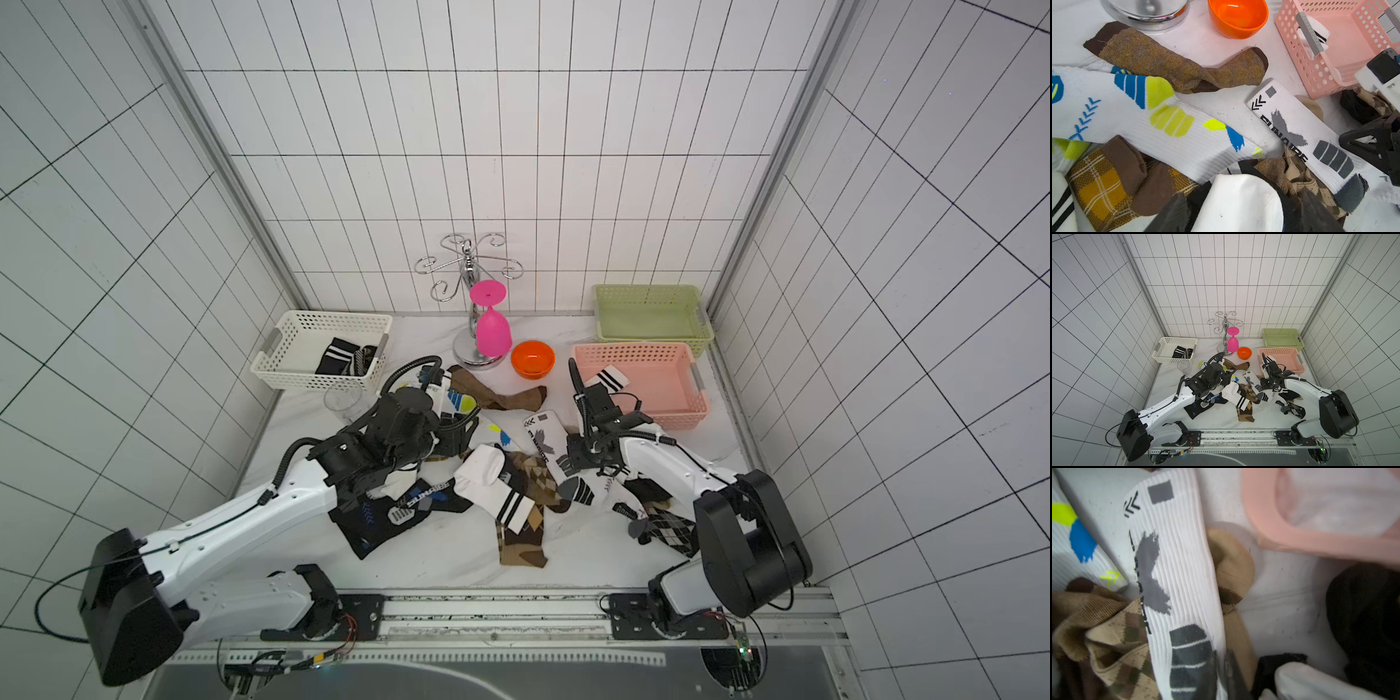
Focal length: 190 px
The in-plane displacement between the gripper axis and the white striped sock at (1236, 221) amounts to 1 millimetre to the left and 117 millimetres down.
The distance from the camera to the white striped sock at (1236, 221) comes out to 201 millimetres.
